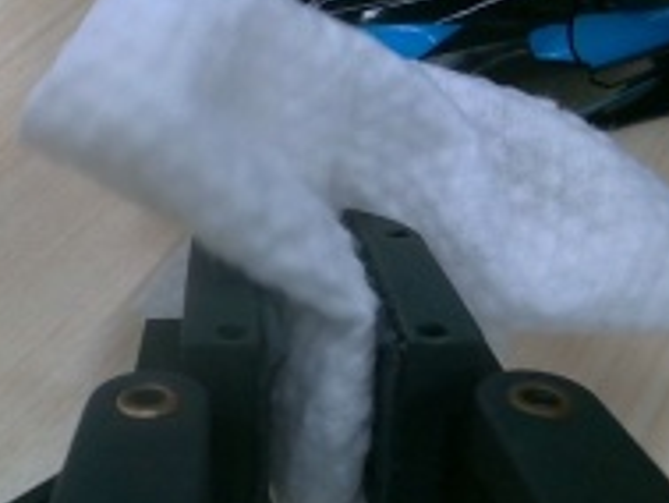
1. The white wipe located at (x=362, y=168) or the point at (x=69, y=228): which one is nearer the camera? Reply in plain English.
Looking at the white wipe located at (x=362, y=168) and the point at (x=69, y=228), what sits nearer the lens is the white wipe located at (x=362, y=168).
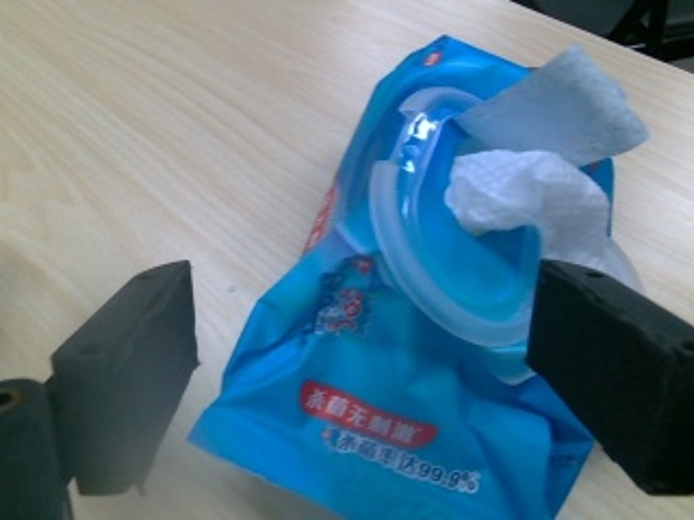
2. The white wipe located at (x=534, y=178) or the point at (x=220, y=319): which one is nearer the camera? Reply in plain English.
Looking at the white wipe located at (x=534, y=178) and the point at (x=220, y=319), what sits nearer the lens is the white wipe located at (x=534, y=178).
